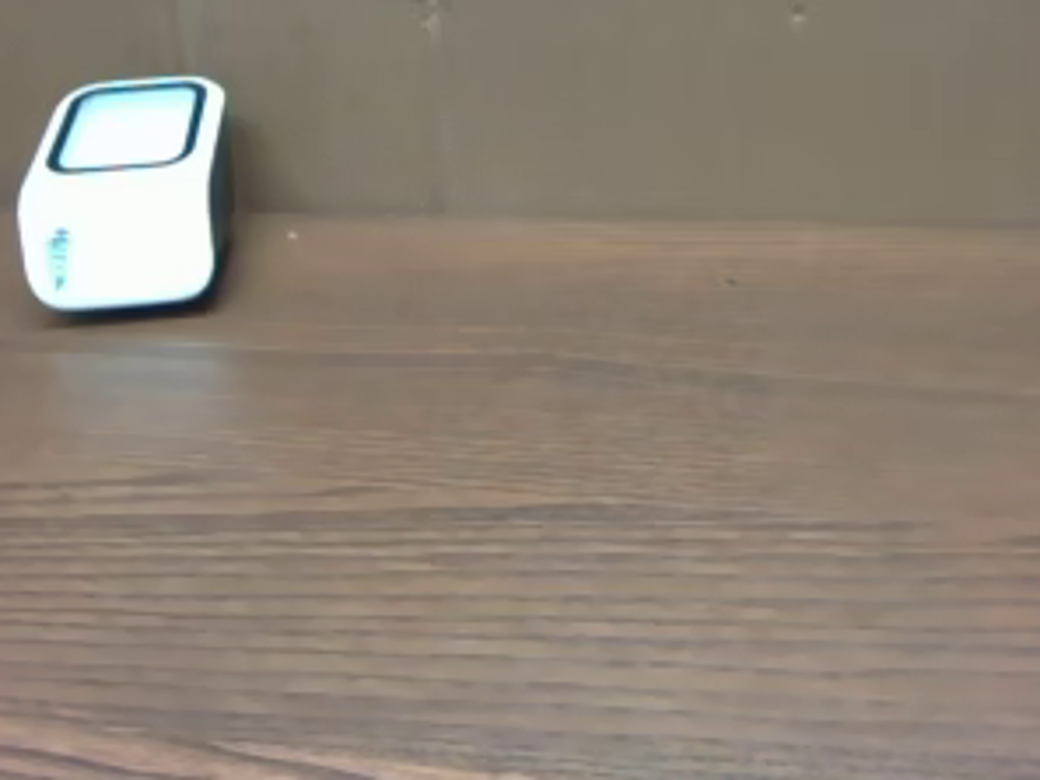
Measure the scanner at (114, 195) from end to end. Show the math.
True span ~ 9.6 cm
Edges: (18, 199), (225, 192)
Span in the image = sqrt((225 - 18)**2 + (199 - 192)**2) = 207 px
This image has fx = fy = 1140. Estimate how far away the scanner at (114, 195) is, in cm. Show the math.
Depth = focal length * true span / span in the image = 1140 * 9.6 / 207 = 52.9 cm
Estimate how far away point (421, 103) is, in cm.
63.6
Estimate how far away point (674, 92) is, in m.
0.61
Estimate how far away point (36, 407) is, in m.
0.49
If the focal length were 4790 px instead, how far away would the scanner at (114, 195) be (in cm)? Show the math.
Depth = focal length * true span / span in the image = 4790 * 9.6 / 207 = 222.1 cm
